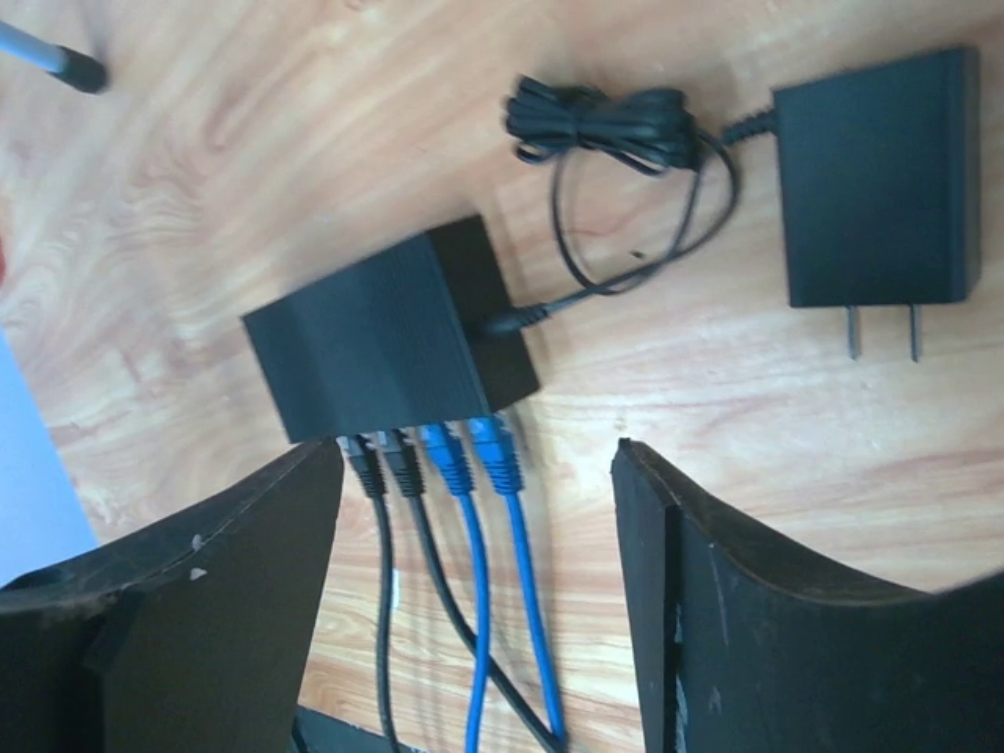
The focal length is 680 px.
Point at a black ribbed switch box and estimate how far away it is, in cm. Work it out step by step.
Position in the image: (375, 361)
Endpoints: (360, 262), (418, 424)
Size in the image = √((418 - 360)² + (424 - 262)²) = 172 px
True size ≈ 6.3 cm
Depth = focal length · true size / size in the image = 680 · 6.3 / 172 = 24.9 cm
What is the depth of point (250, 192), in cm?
32.3
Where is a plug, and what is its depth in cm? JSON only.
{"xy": [874, 124], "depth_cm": 13.0}
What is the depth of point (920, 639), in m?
0.043
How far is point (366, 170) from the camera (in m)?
0.266
